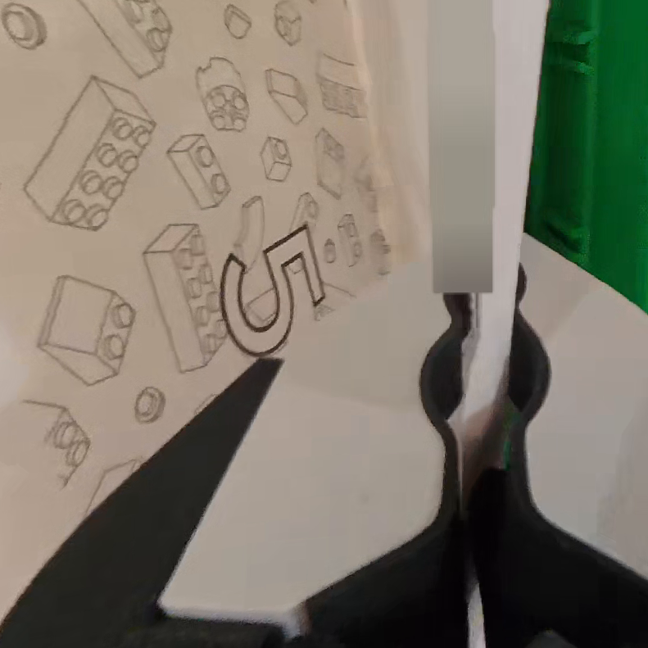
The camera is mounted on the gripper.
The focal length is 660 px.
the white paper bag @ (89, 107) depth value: 13 cm
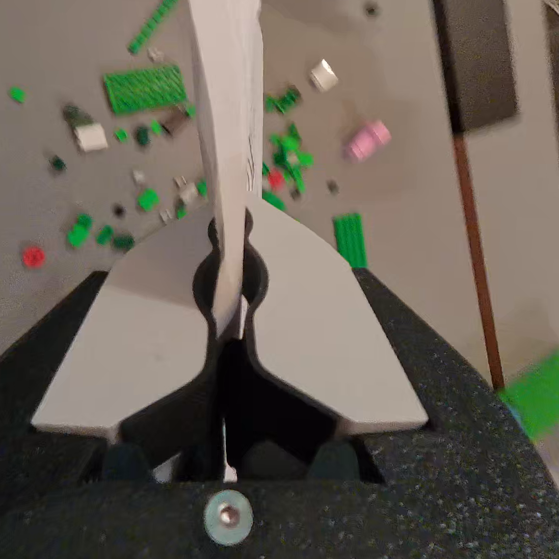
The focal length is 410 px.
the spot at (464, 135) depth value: 50 cm
